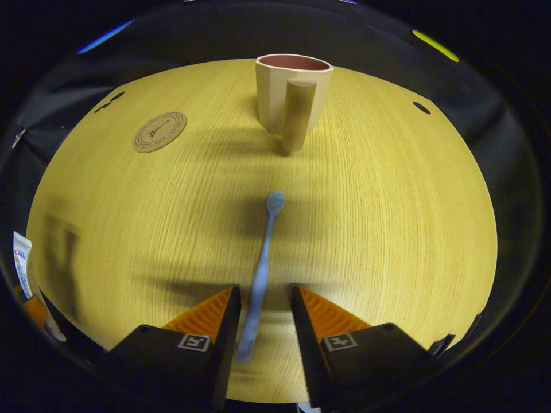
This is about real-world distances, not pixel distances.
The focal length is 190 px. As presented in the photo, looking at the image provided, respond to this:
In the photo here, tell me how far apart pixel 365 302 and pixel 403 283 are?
0.050 metres

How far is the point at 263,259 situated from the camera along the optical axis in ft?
0.477

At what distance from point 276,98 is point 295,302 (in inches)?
8.04

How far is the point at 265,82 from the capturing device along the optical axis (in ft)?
0.453

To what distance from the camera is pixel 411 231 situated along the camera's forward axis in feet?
0.522

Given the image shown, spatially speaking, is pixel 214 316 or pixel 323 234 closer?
pixel 214 316

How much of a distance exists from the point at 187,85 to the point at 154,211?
315 millimetres

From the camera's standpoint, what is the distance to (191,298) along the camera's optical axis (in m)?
0.133

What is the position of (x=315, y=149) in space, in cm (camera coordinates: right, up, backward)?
(4.6, 7.2, -19.4)

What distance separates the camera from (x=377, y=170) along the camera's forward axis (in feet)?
0.610

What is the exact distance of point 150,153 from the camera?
0.194 meters

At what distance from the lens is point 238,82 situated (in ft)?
0.857

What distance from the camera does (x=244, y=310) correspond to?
0.132m

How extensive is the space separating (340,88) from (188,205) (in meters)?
0.335

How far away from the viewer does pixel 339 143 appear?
199 mm

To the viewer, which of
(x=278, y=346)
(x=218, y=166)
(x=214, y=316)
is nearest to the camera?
(x=214, y=316)

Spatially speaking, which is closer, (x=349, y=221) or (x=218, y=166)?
(x=349, y=221)

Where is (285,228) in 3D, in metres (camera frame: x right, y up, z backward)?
(0.009, -0.021, -0.159)

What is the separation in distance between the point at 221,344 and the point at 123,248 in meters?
0.163

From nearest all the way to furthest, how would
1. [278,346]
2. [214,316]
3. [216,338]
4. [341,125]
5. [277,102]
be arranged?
[216,338]
[214,316]
[278,346]
[277,102]
[341,125]

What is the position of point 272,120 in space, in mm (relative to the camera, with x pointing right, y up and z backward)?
(-2, 109, -186)

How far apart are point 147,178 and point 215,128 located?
4.35 inches

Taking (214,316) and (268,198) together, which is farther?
(268,198)
